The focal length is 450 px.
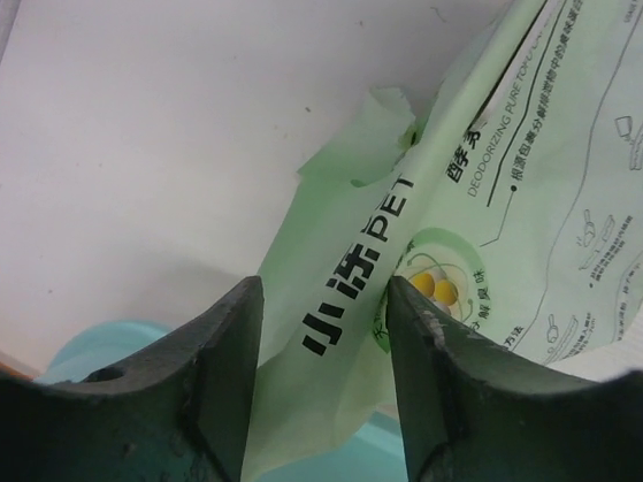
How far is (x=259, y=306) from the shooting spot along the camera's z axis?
0.131 m

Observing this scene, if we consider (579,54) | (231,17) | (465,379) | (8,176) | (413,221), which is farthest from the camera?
(8,176)

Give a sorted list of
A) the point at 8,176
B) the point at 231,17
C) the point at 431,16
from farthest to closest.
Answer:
the point at 8,176 → the point at 231,17 → the point at 431,16

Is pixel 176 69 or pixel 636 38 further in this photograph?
pixel 176 69

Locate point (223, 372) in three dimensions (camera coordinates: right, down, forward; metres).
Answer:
(-0.019, 0.026, 0.089)

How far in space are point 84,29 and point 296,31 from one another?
0.212 meters

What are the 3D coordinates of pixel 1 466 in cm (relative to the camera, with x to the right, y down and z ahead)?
(-2.4, 1.7, 3.5)

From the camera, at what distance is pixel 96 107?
0.413m

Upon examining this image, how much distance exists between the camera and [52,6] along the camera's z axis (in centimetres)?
42.4

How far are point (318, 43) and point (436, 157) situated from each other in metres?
0.253

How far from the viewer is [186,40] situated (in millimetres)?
385

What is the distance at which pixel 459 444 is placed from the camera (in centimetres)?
6.5

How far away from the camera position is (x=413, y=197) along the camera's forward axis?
0.448 ft

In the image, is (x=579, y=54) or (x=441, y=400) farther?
(x=579, y=54)

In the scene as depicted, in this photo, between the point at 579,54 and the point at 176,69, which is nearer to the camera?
the point at 579,54

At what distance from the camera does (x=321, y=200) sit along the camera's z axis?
0.345m

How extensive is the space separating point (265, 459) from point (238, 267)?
0.253 metres

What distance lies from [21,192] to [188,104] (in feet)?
0.655

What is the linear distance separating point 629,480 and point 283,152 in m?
0.346

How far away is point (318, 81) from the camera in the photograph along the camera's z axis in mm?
353

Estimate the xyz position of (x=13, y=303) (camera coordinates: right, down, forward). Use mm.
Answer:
(-304, 61, 446)

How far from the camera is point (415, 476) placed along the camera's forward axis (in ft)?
0.315

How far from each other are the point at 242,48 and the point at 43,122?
216mm
